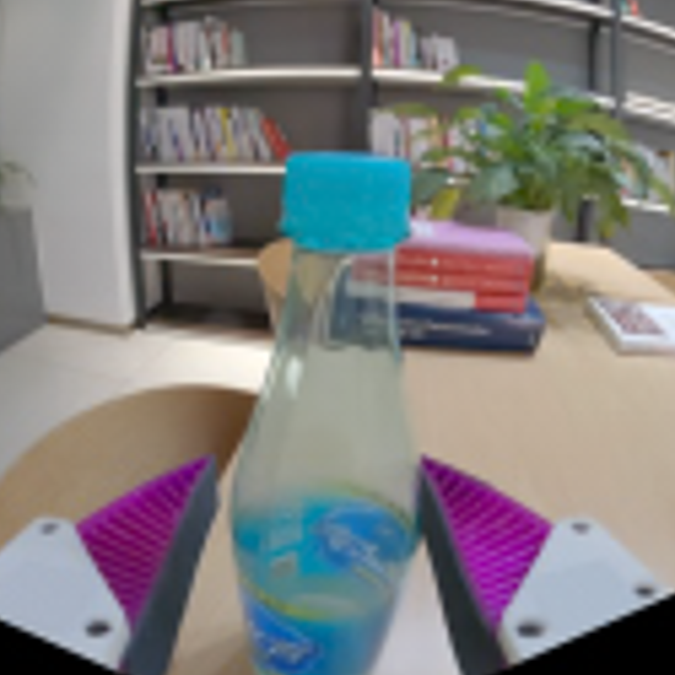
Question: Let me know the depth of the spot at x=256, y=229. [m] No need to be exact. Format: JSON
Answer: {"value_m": 2.27}

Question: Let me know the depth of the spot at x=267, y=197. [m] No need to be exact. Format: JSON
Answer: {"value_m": 2.20}

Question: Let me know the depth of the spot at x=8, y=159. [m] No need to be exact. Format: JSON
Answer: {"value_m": 1.93}

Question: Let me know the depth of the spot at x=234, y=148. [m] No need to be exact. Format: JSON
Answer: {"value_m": 1.96}

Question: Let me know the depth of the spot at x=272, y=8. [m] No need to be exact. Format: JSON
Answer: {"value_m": 1.79}

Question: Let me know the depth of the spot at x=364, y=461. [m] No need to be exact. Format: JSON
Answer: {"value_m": 0.12}

